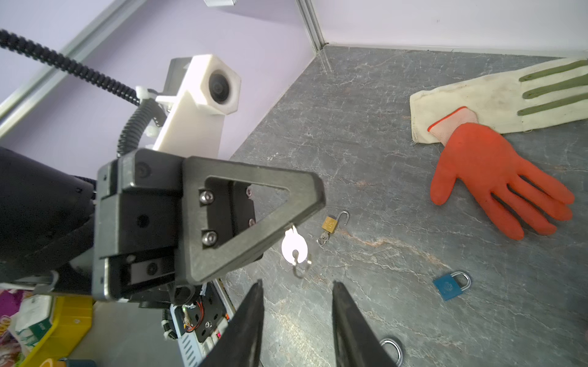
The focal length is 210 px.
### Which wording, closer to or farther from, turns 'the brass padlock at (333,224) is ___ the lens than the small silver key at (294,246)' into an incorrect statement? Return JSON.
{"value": "closer to"}

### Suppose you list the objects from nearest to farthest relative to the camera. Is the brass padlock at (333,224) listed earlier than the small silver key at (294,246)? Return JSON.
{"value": "no"}

